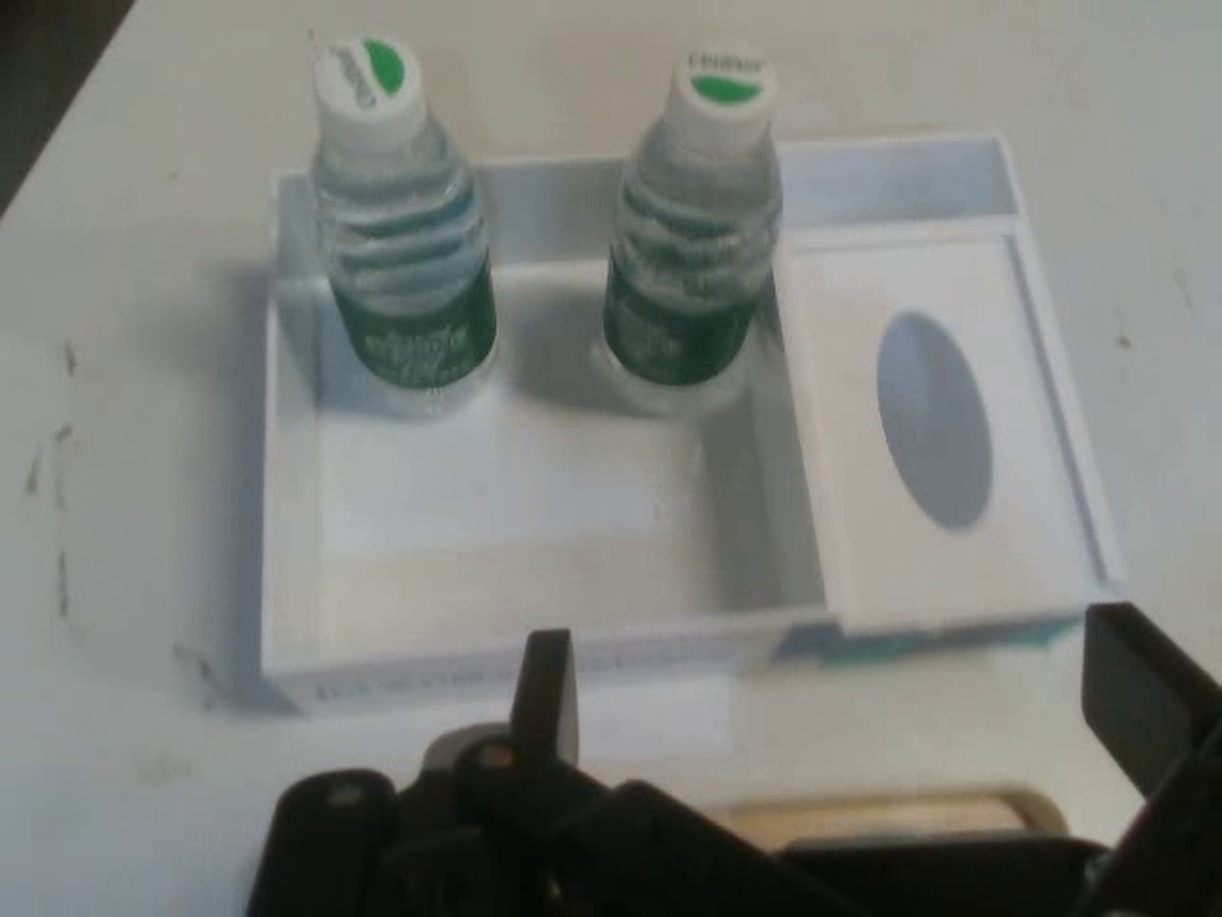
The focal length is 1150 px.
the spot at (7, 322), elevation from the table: 0.0 cm
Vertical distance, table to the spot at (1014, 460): 7.3 cm
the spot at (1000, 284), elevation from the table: 7.4 cm
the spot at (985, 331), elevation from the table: 7.3 cm
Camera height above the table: 46.3 cm
